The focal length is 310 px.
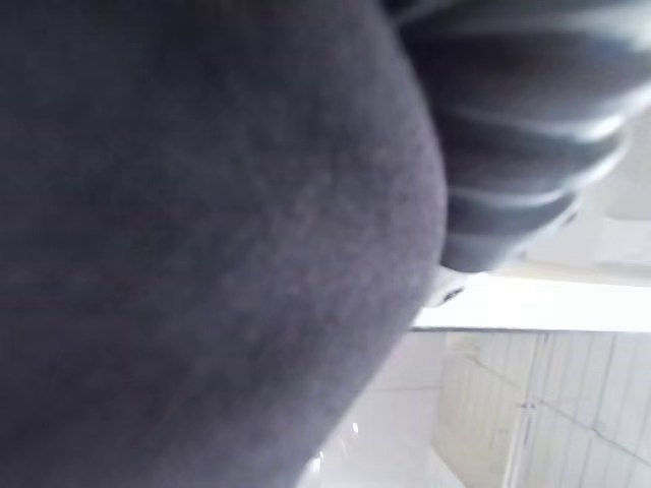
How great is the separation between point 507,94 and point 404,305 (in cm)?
4.2

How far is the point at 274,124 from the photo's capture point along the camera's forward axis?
0.151 ft

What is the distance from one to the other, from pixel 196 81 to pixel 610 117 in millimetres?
69

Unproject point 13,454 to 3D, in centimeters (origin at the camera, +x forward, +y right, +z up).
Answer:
(3.5, -3.7, -2.3)

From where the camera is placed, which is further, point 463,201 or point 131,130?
point 463,201

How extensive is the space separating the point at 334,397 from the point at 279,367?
18 mm

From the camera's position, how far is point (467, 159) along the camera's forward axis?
63 millimetres

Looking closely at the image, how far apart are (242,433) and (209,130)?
46mm

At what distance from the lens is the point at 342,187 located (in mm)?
49

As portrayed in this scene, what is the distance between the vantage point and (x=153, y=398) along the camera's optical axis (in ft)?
0.134

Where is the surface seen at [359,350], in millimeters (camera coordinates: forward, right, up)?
(60, 5, -19)

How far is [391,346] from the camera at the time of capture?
2.60 inches

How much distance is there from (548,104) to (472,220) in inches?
0.98

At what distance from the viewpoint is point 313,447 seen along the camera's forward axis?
0.204 ft

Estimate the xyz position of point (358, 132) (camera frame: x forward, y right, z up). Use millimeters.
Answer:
(48, 4, 19)

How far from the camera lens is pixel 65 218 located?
0.038 meters

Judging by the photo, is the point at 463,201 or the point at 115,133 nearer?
the point at 115,133

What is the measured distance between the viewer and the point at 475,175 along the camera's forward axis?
6.4cm

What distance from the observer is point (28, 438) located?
0.115 ft
